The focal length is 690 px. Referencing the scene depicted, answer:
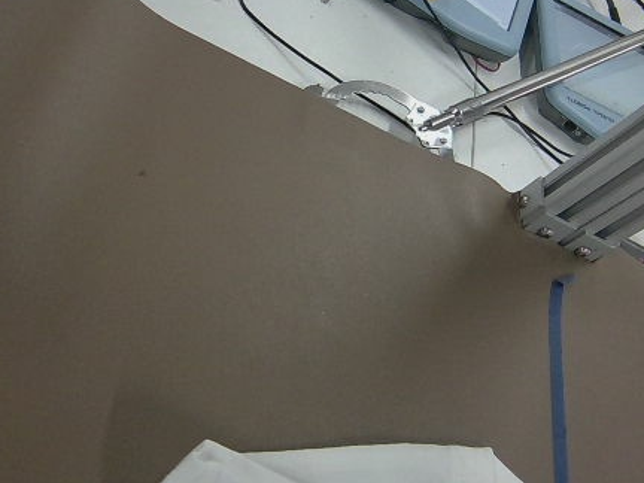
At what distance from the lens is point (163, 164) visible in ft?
1.217

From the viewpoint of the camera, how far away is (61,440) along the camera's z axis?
0.932 ft

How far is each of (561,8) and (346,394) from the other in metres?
0.679

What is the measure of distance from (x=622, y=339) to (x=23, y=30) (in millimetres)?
425

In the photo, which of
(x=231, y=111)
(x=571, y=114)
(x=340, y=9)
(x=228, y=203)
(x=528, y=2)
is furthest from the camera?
(x=528, y=2)

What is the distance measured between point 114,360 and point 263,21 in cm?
41.2

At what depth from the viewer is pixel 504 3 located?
79.1cm

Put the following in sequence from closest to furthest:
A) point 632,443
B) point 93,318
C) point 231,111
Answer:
point 93,318 < point 231,111 < point 632,443

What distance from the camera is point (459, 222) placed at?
0.462m

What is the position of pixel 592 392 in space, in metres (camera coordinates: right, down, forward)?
(0.166, 0.093, 0.446)

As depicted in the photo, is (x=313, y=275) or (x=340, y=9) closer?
(x=313, y=275)

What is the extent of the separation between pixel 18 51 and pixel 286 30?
1.056 feet

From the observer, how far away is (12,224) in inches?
12.42

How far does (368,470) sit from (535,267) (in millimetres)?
200

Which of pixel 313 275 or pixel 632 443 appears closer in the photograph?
pixel 313 275

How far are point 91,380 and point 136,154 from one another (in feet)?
0.414

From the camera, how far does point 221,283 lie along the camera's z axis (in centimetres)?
35.5

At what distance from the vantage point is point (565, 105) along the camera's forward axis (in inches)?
29.55

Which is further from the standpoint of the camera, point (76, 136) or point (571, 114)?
point (571, 114)

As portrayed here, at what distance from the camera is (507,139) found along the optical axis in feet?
2.344

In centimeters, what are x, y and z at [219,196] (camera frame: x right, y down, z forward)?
(-5.6, -2.5, 38.0)

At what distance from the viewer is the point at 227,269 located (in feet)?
1.183

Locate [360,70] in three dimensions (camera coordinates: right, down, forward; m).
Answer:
(0.036, -0.163, 0.659)
